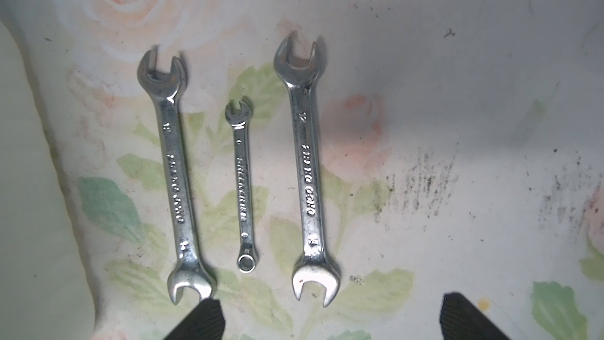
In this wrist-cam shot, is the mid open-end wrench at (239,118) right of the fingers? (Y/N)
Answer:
N.
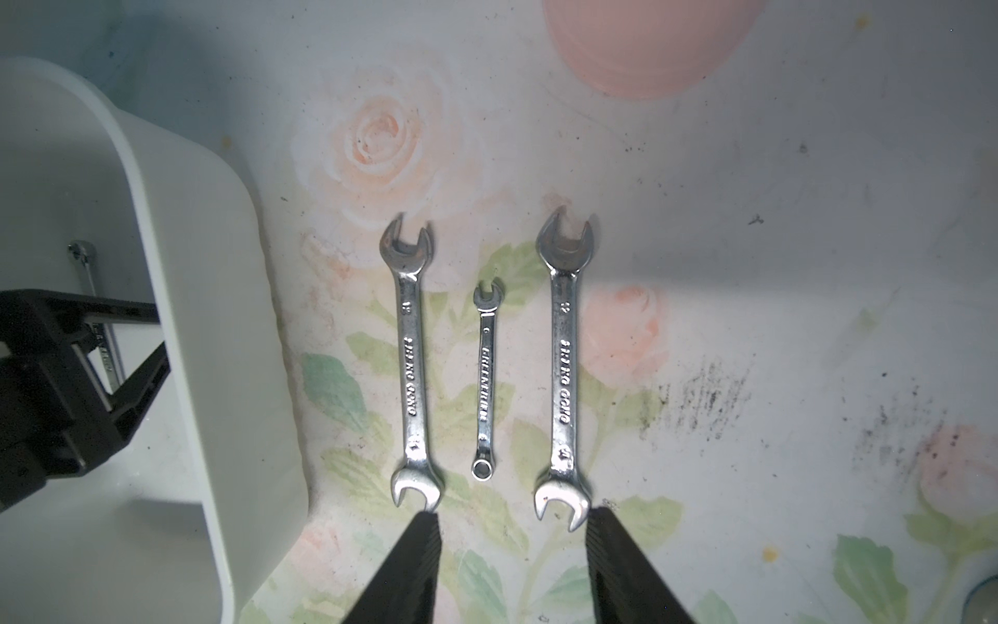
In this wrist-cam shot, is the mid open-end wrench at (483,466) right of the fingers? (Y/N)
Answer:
N.
